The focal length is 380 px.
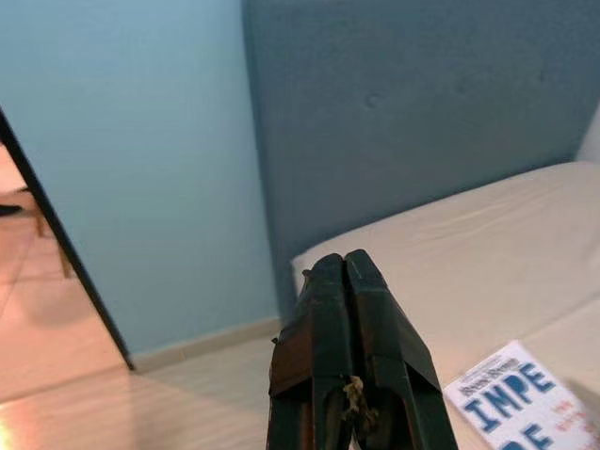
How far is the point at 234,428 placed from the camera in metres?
0.937

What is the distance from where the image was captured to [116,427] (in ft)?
3.164

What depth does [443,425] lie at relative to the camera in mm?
63

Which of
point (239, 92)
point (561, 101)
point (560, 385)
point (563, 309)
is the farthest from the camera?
point (561, 101)

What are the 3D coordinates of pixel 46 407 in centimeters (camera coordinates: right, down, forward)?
(-67.0, 48.2, 102.2)

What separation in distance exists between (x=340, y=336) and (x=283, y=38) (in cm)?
62.7

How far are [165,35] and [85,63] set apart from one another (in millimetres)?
139

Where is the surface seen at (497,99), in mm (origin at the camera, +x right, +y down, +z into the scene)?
(429, -273, 830)

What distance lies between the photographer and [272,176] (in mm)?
760

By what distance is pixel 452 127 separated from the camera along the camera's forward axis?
0.829 meters

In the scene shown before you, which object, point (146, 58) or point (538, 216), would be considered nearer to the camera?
point (146, 58)

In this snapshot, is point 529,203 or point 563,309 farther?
point 529,203

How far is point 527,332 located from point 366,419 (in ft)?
2.087

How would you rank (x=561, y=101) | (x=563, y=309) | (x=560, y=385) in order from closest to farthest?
(x=560, y=385) < (x=563, y=309) < (x=561, y=101)

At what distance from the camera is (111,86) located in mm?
663

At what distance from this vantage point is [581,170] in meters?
0.931

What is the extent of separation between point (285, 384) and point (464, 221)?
837 millimetres

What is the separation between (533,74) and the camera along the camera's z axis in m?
0.827

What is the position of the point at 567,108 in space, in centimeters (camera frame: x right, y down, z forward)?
(63.0, -27.4, 90.3)

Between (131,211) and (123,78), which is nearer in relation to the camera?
(123,78)

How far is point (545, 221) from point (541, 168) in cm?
22.2

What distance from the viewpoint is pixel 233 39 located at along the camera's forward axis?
2.226 ft

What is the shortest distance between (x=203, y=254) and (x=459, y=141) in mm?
643
